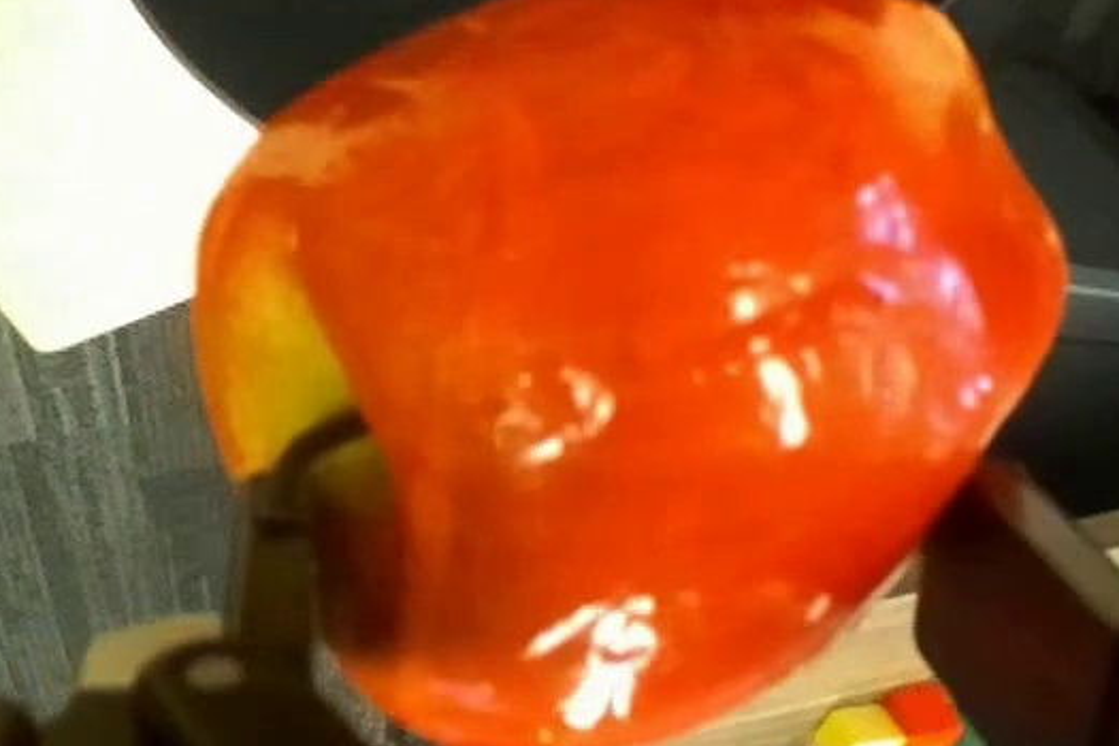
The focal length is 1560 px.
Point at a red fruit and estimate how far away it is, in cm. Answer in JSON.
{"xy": [651, 348], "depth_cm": 12.6}
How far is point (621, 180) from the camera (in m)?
0.130
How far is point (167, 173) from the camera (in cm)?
34.4
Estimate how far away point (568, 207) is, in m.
0.130
